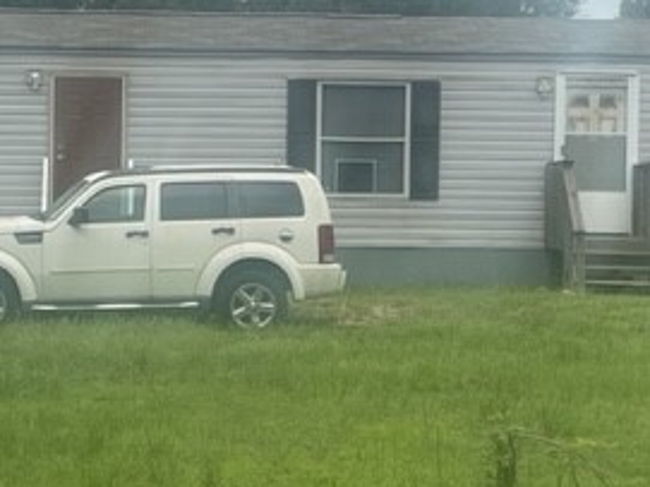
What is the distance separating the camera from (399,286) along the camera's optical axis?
76.0 feet

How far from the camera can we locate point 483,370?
47.3 ft

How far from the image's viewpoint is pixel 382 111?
23.8m

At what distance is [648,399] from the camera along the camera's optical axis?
1327 centimetres

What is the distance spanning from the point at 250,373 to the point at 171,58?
9.89 meters

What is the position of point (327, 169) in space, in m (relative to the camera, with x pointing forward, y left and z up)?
(23.81, -0.03, 0.84)

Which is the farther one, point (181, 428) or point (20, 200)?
point (20, 200)

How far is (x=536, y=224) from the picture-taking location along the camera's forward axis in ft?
78.8

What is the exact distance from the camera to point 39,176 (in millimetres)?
23336

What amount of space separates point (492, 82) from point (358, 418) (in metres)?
12.0

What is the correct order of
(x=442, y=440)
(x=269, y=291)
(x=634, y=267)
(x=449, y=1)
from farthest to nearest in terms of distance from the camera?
(x=449, y=1) → (x=634, y=267) → (x=269, y=291) → (x=442, y=440)

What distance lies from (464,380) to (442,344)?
7.34 feet

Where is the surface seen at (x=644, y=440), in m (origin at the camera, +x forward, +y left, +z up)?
(11.72, -1.77, -1.09)

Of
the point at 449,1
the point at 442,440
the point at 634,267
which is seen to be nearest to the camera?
the point at 442,440

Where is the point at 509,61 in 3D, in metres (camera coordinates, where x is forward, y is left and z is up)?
(23.77, -2.08, 2.06)

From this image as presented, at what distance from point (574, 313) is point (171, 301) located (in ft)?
12.1

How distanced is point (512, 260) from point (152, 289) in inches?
267

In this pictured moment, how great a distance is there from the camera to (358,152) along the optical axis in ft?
78.3

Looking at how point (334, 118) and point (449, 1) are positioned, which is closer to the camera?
point (334, 118)

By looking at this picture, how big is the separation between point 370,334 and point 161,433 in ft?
18.4

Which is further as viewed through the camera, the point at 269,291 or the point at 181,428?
the point at 269,291

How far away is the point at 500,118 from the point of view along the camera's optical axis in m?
23.9

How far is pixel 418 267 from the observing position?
78.4 ft
